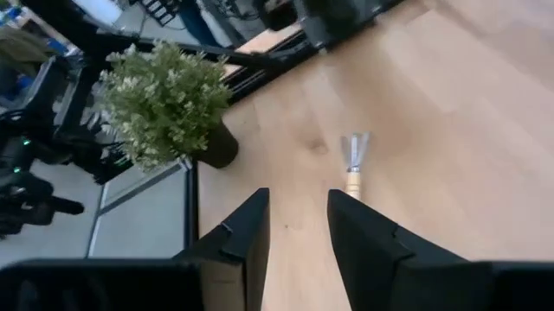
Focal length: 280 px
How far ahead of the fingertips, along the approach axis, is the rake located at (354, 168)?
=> 8.5 in in the pointing direction.
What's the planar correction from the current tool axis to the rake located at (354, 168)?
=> Shift 3.3 in to the right and 3.1 in down.
